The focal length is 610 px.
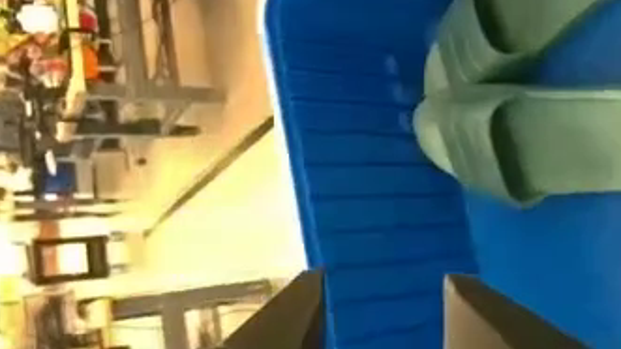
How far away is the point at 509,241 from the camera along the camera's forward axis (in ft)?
1.96

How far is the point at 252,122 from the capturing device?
10.684 ft

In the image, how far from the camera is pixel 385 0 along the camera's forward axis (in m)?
0.61

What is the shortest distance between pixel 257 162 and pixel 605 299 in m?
2.75

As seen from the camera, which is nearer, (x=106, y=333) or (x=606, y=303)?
(x=606, y=303)

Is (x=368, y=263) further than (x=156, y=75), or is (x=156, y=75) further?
(x=156, y=75)

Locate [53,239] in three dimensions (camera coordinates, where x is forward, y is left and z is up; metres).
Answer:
(5.426, 2.258, -0.575)

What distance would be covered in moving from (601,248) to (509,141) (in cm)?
12.2

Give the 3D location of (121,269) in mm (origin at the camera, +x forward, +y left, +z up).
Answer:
(5580, 1718, -867)

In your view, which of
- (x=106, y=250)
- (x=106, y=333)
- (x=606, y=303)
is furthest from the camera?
(x=106, y=250)

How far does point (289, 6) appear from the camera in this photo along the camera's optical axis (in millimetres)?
589

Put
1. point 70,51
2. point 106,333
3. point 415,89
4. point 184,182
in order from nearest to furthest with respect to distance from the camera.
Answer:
point 415,89 < point 106,333 < point 70,51 < point 184,182

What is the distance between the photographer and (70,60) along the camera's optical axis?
3288 millimetres

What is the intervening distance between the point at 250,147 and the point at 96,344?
1.24 meters

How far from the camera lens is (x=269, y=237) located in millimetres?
3125

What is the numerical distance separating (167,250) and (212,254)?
963mm

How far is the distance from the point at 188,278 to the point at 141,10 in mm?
1798

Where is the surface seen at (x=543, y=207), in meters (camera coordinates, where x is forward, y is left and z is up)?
(0.561, -0.219, -0.031)

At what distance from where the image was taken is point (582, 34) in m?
0.52

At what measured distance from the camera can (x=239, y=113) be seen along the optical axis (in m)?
3.40

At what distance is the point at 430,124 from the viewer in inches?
22.76

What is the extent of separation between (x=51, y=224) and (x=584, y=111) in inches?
220.46

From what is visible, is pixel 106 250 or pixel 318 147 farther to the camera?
pixel 106 250
